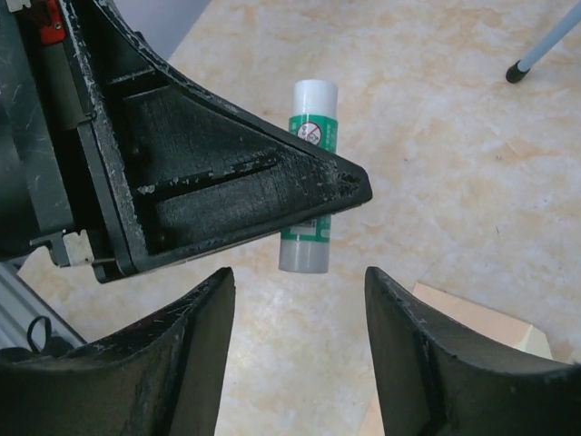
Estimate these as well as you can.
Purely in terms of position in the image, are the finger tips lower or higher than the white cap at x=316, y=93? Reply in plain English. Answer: The finger tips are lower in the image.
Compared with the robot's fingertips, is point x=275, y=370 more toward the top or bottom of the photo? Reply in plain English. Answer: Point x=275, y=370 is nearer the bottom of the photo than the robot's fingertips.
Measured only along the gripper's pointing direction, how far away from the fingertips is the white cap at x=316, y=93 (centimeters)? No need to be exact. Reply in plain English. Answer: The along-axis distance from the fingertips to the white cap at x=316, y=93 works out to 5 cm.
